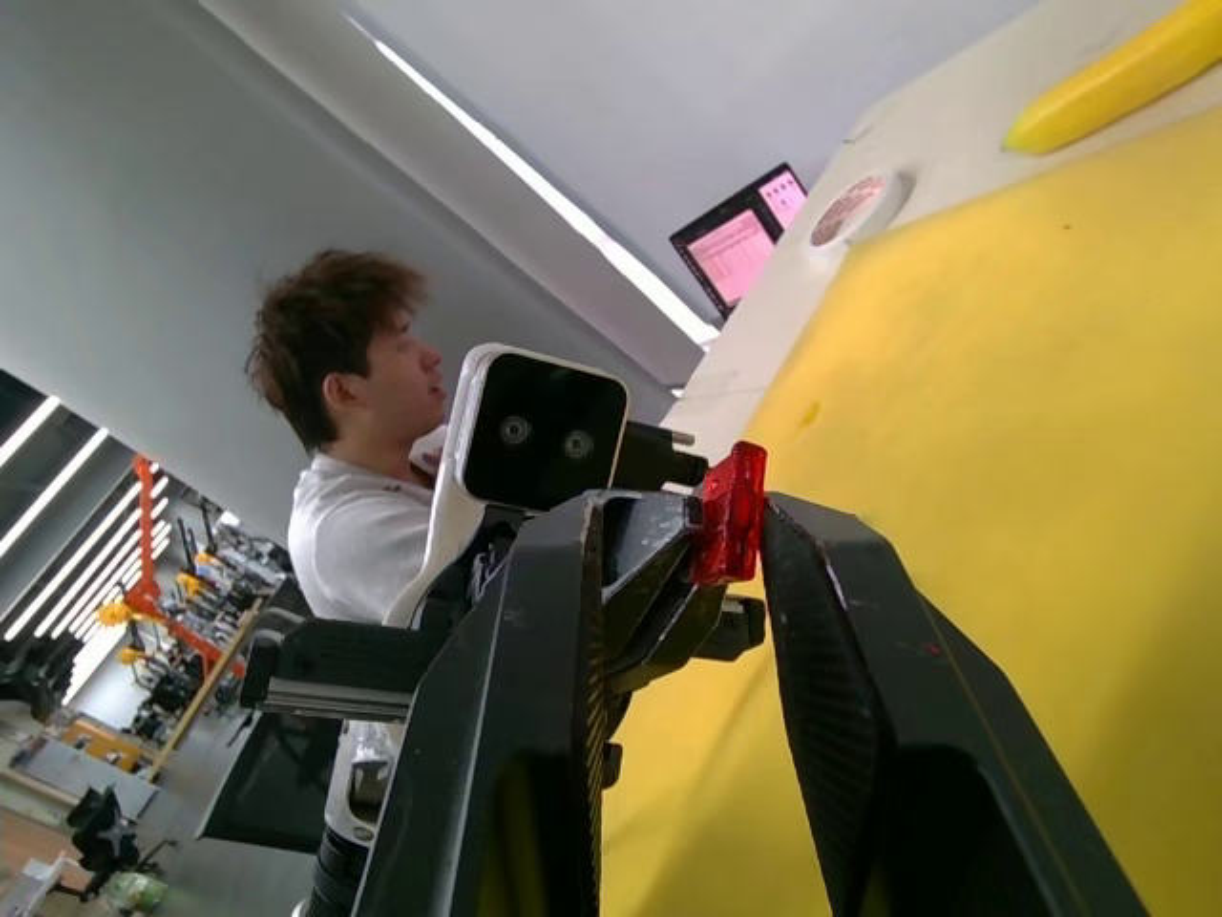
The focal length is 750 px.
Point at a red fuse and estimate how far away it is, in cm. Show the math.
Pixel: (728, 514)
Edges: (722, 584), (739, 444)
Span in the image = √((739 − 722)² + (584 − 444)²) = 141 px
Physical span ≈ 1.9 cm
Depth = focal length × physical span / span in the image = 750 × 1.9 / 141 = 10.1 cm
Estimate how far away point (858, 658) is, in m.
0.065
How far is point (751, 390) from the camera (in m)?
0.674
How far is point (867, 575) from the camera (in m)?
0.073
